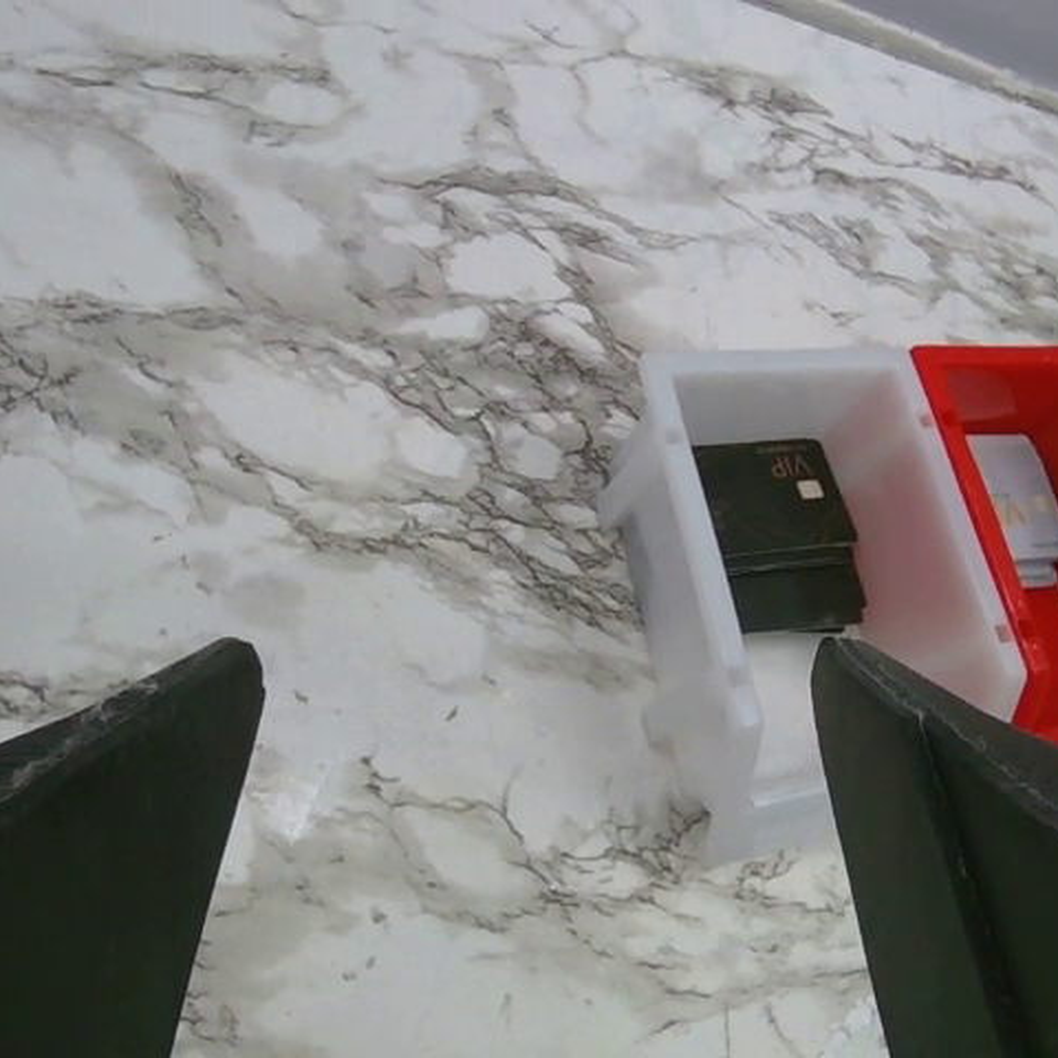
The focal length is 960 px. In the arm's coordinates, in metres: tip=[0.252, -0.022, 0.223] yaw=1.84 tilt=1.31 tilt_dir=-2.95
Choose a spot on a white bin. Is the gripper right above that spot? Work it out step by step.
White bin: at (834, 395)
Spot straight below the gripper: (396, 839)
Gap right in the picture ≈ 0.159 m
Gap up in the picture ≈ 0.174 m
Picture right, in the arm's axes = (cos(yaw), sin(yaw)) = (cos(1.84), sin(1.84)) = (-0.266, 0.964)
Picture up, in the arm's axes = (-sin(yaw), cos(yaw)) = (-0.964, -0.266)
Move = gap right * picture right + gap up * picture up = 0.159 * (-0.266, 0.964) + 0.174 * (-0.964, -0.266) = (-0.210, 0.107) m
New position = tip + move = (0.252, -0.022) + (-0.210, 0.107) = (0.042, 0.085) m
Distance to move = sqrt((-0.210)^2 + 0.107^2) = 0.236 m
Lined up (within 0.02 m)? 0.236 >= 0.02, so no
